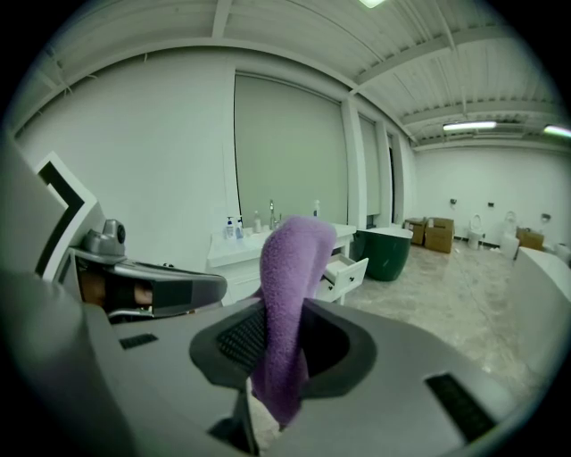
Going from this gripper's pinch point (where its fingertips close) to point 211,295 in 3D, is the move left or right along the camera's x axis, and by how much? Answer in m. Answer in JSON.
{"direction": "left", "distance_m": 0.064}

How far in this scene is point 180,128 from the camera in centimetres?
72.6

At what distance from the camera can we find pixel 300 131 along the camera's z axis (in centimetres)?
133.8

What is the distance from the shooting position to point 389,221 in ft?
7.275

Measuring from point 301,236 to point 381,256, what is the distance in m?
1.622

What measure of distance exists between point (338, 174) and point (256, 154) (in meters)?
1.123

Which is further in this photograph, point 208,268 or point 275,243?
point 208,268

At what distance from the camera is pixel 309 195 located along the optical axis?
1.531 meters

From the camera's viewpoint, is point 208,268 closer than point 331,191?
Yes

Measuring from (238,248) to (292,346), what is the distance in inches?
25.37

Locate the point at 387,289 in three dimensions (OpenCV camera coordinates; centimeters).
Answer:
(113.9, 67.4, 125.1)

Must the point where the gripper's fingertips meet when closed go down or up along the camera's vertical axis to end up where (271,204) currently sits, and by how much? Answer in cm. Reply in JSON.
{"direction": "up", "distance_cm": 25.0}

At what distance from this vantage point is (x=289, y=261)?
0.097 meters

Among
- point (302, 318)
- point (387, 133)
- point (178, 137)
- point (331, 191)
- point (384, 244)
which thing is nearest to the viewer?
point (302, 318)

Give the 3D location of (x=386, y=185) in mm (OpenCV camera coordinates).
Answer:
(1861, -843, 2121)

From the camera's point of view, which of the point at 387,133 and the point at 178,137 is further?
the point at 387,133

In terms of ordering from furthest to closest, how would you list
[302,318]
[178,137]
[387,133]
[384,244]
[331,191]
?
[387,133]
[331,191]
[384,244]
[178,137]
[302,318]

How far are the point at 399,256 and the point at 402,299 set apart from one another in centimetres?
45.9

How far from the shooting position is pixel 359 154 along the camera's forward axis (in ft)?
5.314

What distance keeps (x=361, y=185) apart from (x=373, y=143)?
1.168m

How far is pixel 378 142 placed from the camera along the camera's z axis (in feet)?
6.637

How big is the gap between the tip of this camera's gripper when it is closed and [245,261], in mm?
592

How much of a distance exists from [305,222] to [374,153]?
9.464 feet

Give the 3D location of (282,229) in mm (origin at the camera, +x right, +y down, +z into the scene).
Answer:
(-4, 0, 105)

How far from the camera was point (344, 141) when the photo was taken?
167.4 cm

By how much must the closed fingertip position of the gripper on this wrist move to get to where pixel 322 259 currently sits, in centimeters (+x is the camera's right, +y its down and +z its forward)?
(3.7, -2.8, 0.5)

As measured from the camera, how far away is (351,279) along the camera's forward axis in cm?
79.3
